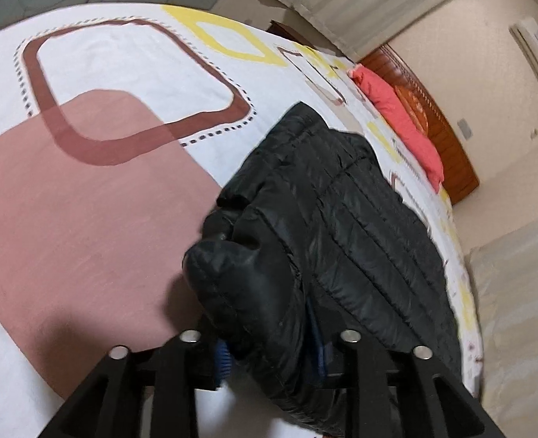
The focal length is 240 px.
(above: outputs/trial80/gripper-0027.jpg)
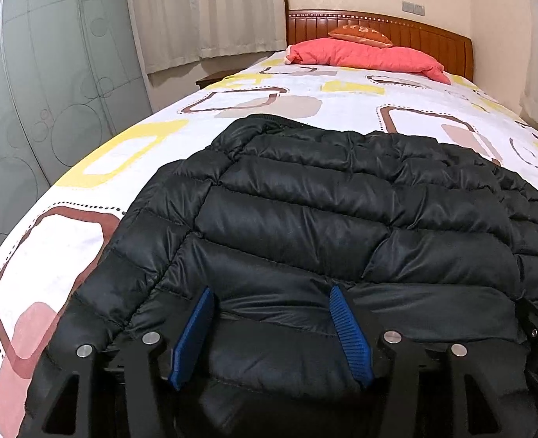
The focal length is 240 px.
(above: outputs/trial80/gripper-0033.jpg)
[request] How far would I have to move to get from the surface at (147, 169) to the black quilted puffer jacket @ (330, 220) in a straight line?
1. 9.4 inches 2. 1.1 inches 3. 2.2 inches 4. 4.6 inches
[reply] 1
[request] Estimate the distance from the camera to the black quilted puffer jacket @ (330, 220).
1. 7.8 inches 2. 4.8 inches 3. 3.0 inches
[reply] 2
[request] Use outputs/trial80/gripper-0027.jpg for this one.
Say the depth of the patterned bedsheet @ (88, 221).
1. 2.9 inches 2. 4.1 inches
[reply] 2
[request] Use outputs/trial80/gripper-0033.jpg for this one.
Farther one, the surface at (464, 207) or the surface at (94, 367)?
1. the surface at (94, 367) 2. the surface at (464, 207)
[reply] 2
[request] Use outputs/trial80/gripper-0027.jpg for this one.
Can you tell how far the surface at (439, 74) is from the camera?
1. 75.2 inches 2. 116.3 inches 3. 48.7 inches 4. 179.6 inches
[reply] 3
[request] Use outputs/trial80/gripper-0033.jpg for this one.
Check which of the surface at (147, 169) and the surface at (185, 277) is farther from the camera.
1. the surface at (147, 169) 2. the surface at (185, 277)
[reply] 1
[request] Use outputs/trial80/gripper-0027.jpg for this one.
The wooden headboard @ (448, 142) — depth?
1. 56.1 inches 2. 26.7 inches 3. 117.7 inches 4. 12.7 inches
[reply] 1
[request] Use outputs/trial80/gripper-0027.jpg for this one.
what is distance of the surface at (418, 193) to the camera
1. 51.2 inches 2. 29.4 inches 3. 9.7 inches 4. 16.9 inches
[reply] 2
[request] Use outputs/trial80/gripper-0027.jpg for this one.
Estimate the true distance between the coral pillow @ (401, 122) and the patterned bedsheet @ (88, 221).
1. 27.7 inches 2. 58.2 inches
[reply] 2
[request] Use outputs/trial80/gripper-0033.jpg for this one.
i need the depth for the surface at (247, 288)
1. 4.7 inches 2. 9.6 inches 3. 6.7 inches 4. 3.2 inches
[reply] 1
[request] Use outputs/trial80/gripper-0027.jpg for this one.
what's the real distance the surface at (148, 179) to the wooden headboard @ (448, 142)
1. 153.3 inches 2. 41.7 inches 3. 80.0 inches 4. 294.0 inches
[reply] 3
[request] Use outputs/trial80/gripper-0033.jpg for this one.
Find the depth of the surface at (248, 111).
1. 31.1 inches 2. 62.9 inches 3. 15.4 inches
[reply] 3
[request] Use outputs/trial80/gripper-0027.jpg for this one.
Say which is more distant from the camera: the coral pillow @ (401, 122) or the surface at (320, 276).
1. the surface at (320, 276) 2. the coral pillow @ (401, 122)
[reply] 2
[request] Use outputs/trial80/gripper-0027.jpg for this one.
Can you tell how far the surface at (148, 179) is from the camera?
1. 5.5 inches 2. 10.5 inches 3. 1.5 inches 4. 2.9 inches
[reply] 1
